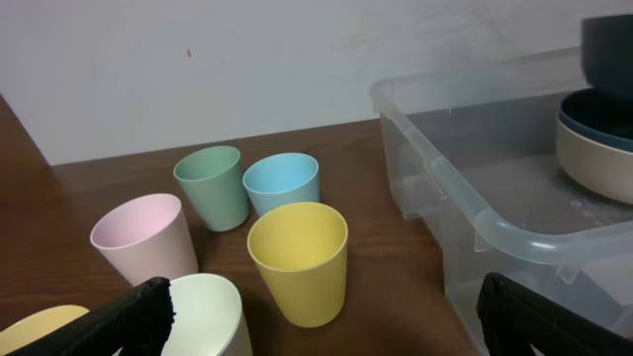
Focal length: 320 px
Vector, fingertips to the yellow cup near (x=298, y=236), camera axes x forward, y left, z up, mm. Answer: (190, 17, -18)
